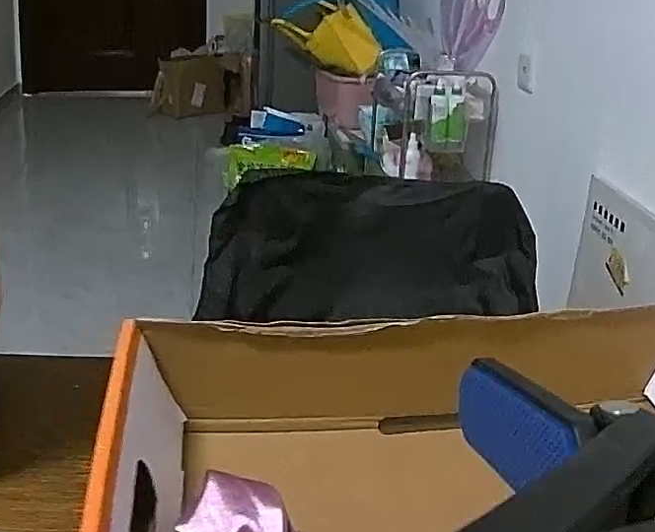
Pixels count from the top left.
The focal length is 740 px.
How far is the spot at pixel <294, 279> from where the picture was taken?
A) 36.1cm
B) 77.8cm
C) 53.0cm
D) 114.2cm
D
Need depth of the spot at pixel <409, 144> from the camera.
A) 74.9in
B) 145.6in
A
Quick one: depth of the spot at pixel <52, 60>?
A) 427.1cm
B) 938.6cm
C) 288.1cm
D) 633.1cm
A
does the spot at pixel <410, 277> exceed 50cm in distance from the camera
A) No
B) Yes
B
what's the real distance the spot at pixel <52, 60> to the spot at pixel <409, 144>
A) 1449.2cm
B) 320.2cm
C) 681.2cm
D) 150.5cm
B
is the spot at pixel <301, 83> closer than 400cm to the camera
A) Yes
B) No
A
